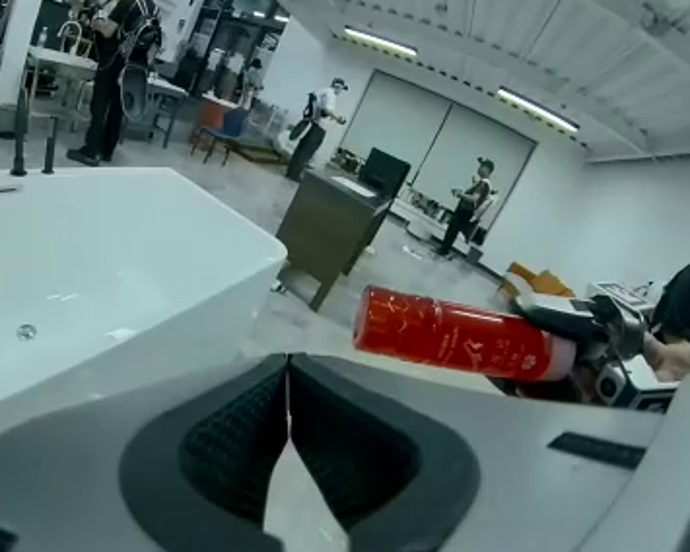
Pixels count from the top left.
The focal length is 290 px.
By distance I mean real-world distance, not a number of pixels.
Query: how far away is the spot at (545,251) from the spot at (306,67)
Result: 5.23 m.
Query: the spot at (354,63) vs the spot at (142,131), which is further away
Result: The spot at (354,63).
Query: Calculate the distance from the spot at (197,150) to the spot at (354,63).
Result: 3.14 m.
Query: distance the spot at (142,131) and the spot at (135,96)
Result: 1.23 m.
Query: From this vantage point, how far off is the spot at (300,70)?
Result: 4.31 m.
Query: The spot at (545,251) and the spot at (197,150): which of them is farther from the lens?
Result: The spot at (545,251).
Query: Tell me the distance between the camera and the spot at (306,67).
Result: 4.28 m.
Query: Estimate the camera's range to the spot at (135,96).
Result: 1.72 m.
